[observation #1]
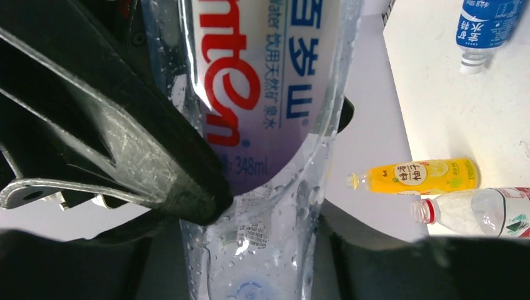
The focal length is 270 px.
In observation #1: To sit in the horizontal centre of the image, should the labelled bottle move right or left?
left
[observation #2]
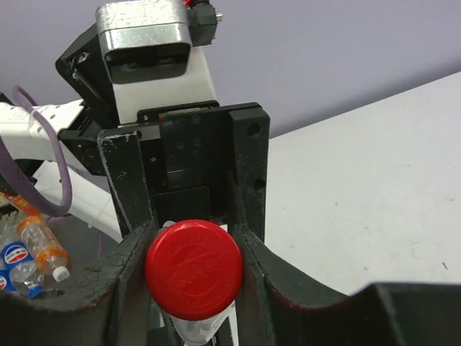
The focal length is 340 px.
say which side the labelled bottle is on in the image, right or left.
left
